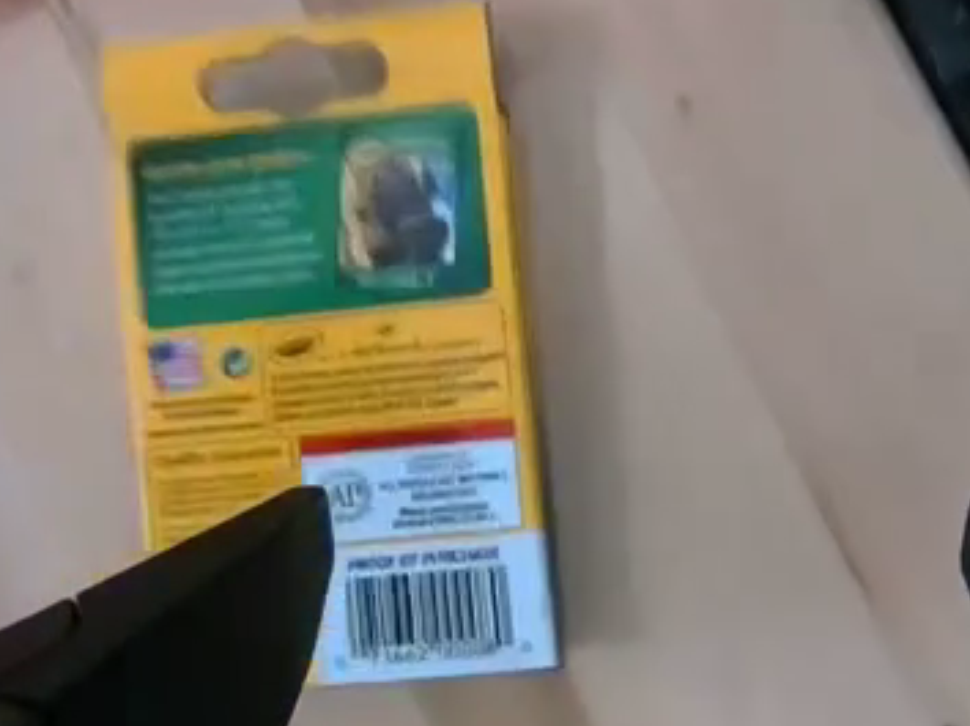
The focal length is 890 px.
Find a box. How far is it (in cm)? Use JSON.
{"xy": [332, 327], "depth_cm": 15.5}
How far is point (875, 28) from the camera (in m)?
0.160
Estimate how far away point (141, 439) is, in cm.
15.7
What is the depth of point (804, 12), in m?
0.161
